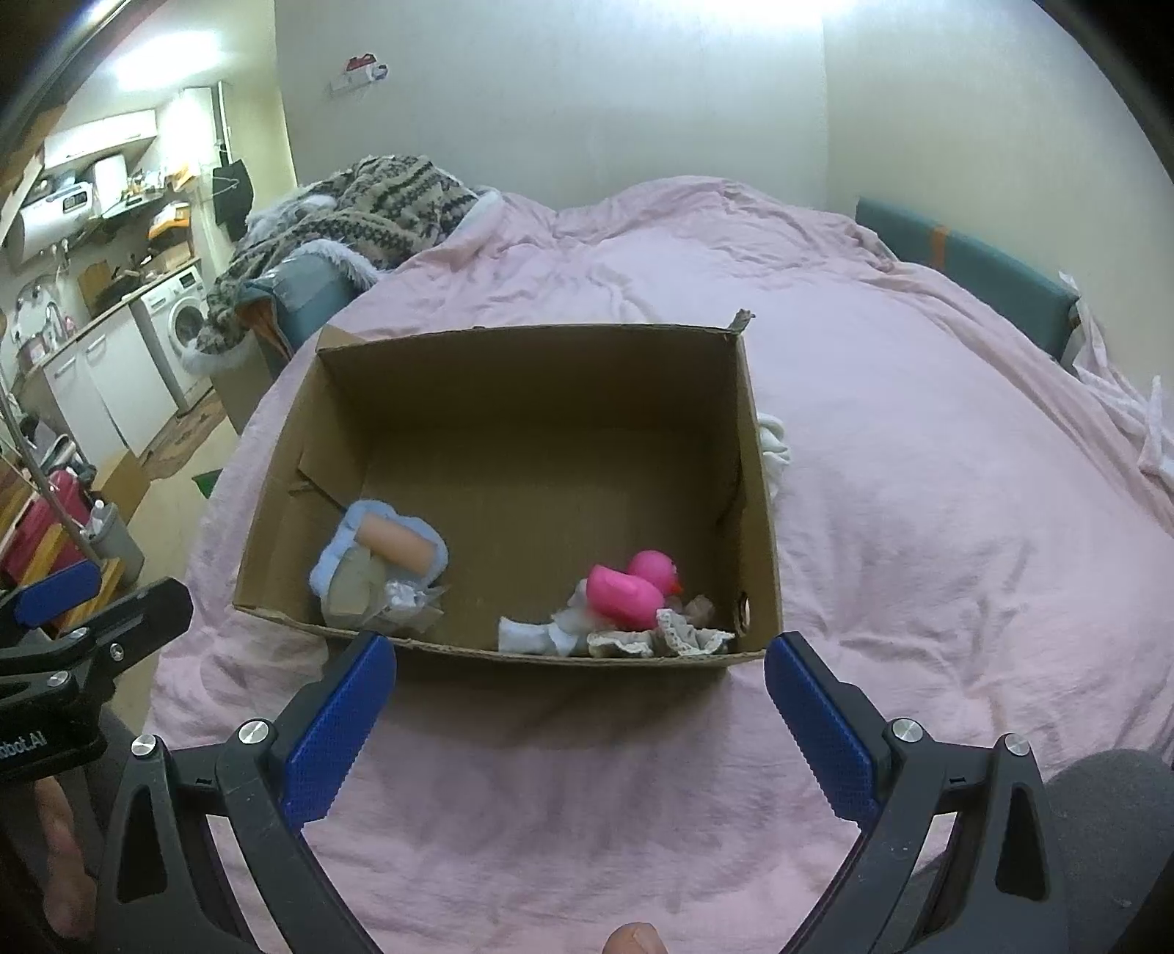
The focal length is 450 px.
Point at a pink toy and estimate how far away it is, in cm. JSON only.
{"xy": [650, 564], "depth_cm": 24.3}
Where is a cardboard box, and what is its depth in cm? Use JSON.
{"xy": [552, 452], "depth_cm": 33.3}
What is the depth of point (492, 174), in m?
1.29
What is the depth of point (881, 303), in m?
0.71
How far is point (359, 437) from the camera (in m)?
0.33
